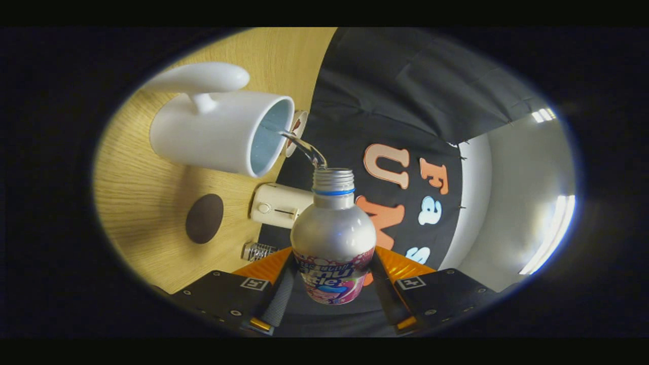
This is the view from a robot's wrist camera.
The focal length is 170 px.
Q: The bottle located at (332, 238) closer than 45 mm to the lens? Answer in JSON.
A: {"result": false}
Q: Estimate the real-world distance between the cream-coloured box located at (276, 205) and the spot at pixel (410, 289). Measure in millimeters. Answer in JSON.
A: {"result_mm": 426}
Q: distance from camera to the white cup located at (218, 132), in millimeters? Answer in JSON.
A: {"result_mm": 73}
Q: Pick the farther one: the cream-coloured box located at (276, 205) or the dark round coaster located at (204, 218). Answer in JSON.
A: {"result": "cream-coloured box"}
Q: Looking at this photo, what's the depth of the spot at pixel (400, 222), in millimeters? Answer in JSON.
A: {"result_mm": 839}
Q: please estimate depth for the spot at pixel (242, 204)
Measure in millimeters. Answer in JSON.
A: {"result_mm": 366}
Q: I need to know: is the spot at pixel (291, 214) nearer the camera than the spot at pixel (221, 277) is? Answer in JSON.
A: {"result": false}
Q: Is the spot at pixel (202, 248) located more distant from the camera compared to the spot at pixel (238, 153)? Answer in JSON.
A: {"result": true}
